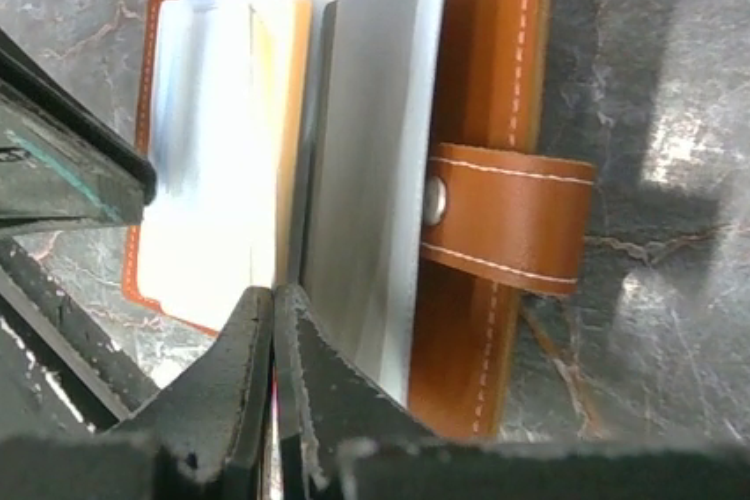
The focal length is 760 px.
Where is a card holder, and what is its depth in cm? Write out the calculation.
Location: (506, 194)
Opposite edges: (426, 172), (591, 189)
Apparent size = √((591 - 426)² + (189 - 172)²) = 166 px
Actual size ≈ 2.8 cm
Distance = focal length × actual size / apparent size = 760 × 2.8 / 166 = 12.8 cm
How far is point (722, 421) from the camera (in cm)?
13.3
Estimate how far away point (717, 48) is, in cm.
13.6
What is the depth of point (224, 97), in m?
0.197
